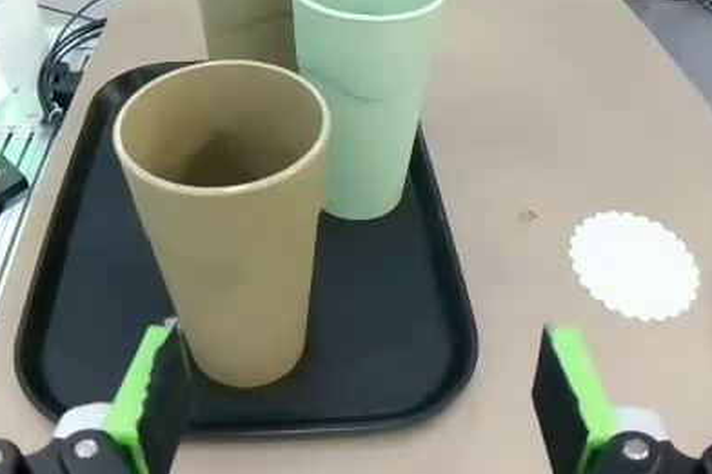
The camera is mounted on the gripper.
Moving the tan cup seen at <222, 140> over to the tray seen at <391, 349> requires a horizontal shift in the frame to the right.
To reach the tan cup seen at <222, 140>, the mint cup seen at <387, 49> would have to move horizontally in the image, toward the left.
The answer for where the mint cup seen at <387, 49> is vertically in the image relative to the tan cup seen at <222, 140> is up.
